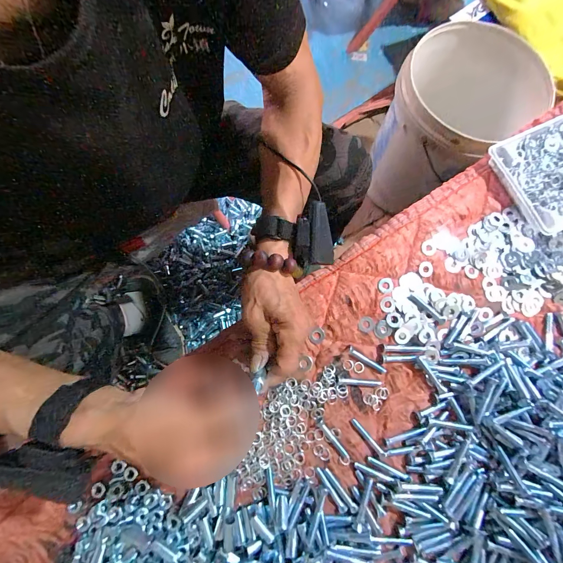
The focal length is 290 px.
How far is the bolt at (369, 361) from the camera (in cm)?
39.3
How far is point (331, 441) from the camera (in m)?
0.374
